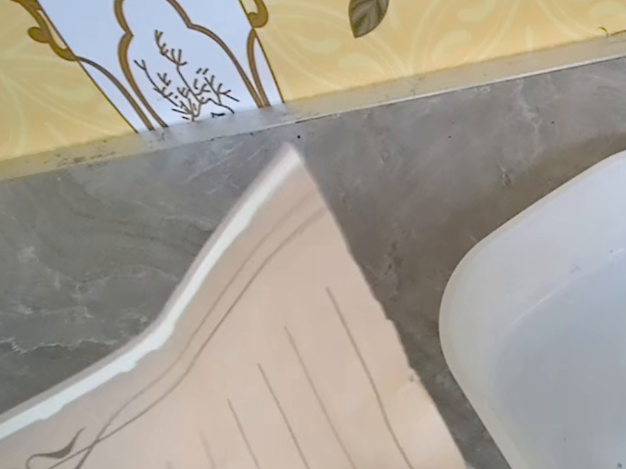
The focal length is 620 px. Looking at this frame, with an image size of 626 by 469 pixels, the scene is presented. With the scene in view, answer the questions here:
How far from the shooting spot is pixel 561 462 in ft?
0.949

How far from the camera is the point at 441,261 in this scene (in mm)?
380

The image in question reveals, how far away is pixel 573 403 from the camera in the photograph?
30.3 centimetres

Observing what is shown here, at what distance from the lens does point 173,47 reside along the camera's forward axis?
0.488 metres

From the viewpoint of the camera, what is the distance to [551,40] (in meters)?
0.456

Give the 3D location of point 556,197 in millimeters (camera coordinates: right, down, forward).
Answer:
(122, -18, 299)

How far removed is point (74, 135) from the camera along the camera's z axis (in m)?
0.554

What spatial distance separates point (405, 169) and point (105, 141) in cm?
24.0

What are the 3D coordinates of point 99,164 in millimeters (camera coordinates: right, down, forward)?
(-150, -44, 522)

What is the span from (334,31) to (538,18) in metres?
0.144

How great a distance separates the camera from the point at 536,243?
315 millimetres

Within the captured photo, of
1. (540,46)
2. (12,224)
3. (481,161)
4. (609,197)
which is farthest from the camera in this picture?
(12,224)

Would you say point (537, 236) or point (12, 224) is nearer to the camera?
point (537, 236)

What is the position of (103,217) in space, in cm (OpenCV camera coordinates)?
(-14.0, -0.7, 49.1)

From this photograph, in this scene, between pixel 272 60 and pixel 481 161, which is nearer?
pixel 481 161

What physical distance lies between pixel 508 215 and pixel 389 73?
15.9 cm

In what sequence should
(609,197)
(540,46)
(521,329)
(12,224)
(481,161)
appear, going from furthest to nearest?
(12,224) → (540,46) → (481,161) → (521,329) → (609,197)

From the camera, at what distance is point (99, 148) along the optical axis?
0.531 m

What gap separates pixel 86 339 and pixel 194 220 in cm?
9.9

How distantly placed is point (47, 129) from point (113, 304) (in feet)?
0.566

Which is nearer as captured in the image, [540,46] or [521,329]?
[521,329]

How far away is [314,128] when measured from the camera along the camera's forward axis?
47.6 cm

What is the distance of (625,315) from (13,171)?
45.8 cm
